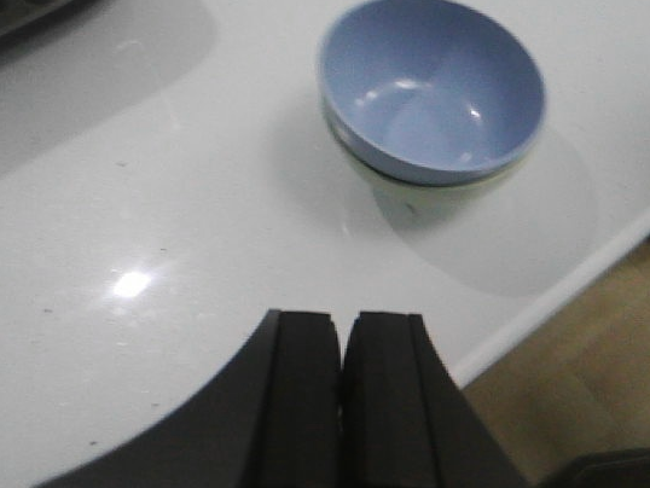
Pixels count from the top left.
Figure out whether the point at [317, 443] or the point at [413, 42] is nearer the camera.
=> the point at [317, 443]
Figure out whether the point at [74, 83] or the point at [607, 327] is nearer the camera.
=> the point at [74, 83]
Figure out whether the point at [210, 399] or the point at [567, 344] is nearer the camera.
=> the point at [210, 399]
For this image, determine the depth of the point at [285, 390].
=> 8.9 cm
